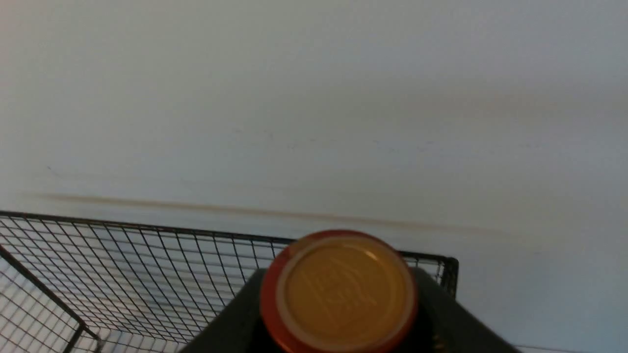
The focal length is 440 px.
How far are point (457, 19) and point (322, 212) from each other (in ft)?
0.60

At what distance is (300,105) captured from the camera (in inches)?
11.32

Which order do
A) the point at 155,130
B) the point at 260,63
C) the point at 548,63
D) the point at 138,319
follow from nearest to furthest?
the point at 548,63 < the point at 260,63 < the point at 155,130 < the point at 138,319

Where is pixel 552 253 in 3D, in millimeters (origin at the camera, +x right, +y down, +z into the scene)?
(179, 54, 350)

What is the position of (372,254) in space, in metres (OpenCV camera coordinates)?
(0.011, 0.015, 0.097)

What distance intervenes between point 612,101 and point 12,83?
1.280 feet

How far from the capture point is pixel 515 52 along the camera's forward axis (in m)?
0.24

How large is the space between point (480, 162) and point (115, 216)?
32.4 centimetres

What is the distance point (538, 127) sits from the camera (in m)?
0.27

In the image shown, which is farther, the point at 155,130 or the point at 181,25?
the point at 155,130

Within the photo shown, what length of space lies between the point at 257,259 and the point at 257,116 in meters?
0.15

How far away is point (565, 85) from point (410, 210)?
138 mm

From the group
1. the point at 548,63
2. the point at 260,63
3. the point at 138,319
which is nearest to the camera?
the point at 548,63

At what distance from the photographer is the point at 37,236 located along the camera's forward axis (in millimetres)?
450

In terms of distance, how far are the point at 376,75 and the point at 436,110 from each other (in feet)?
0.14

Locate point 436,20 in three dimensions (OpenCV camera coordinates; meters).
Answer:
(0.059, -0.085, 0.232)

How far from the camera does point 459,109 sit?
0.27 m

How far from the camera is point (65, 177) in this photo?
0.39 metres

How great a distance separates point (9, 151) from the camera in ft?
1.24

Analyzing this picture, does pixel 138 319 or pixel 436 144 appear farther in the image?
pixel 138 319

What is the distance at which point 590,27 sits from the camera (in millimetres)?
221

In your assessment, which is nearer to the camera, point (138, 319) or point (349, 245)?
point (349, 245)

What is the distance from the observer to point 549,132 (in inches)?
10.60
